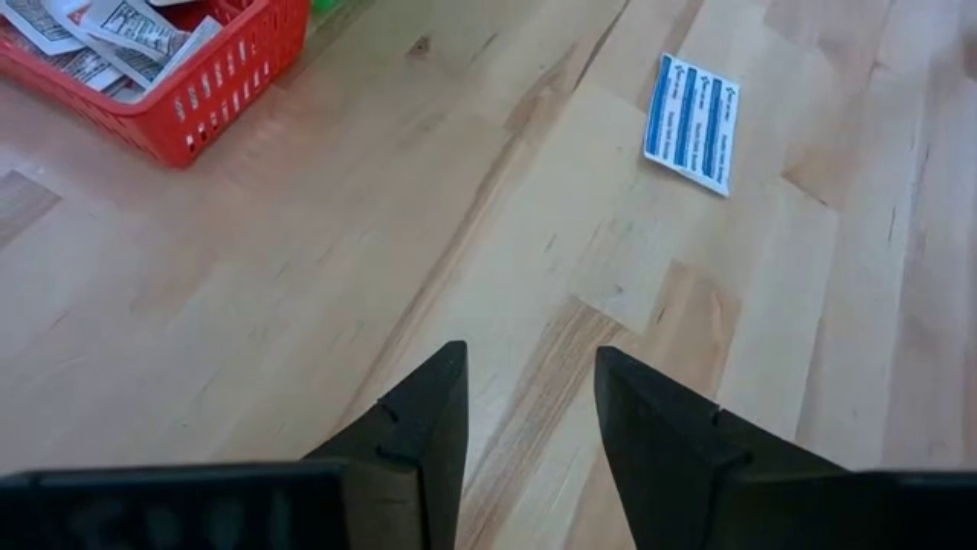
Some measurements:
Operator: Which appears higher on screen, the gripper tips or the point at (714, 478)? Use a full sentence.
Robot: In the image, the gripper tips appear higher than the point at (714, 478).
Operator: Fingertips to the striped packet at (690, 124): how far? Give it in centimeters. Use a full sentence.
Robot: The distance separating the striped packet at (690, 124) from the fingertips is 23.8 cm.
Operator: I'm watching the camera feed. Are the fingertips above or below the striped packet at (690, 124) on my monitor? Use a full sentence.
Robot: The fingertips appear below the striped packet at (690, 124) in the photo.
